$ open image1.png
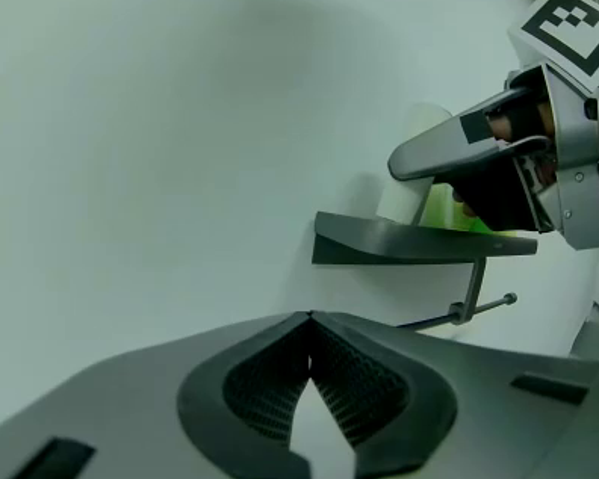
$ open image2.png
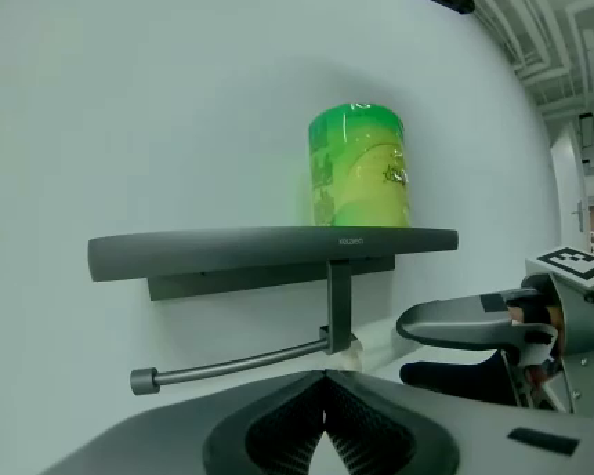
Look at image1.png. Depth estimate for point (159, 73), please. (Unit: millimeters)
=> It's roughly 148 millimeters from the lens.
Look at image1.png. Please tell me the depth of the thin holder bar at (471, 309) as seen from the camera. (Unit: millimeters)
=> Looks like 195 millimeters.
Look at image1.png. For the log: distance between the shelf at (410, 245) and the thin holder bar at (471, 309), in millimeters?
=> I get 136 millimeters.
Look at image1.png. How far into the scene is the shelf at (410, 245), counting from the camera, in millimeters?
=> Somewhere near 134 millimeters.
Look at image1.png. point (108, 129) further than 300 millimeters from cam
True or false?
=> False.
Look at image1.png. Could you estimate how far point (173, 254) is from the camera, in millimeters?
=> About 180 millimeters from the camera.
